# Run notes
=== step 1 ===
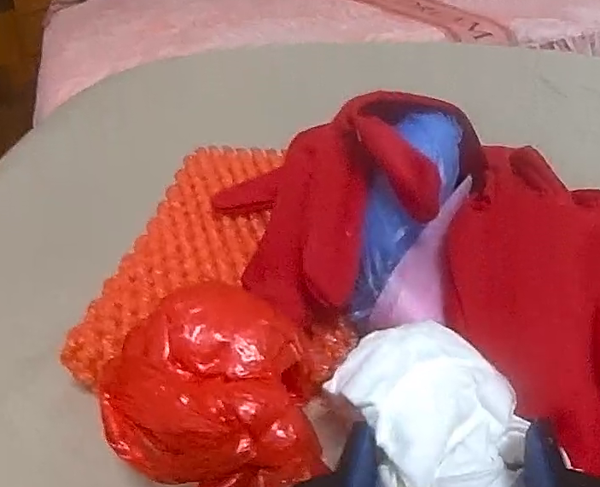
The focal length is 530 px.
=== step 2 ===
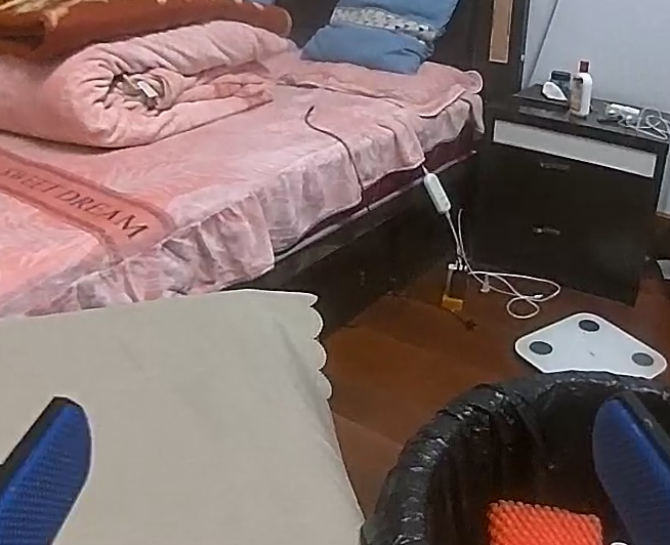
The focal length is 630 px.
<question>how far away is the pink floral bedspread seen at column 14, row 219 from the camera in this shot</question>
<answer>0.945 m</answer>
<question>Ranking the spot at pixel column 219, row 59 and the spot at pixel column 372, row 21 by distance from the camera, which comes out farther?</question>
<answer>the spot at pixel column 372, row 21</answer>
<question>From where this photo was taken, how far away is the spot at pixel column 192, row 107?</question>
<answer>1.382 m</answer>
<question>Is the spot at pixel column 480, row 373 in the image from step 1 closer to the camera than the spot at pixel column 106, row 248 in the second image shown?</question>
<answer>yes</answer>
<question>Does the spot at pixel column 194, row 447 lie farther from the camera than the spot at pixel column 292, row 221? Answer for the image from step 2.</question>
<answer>no</answer>
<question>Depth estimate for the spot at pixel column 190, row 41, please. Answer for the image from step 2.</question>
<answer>1.349 m</answer>
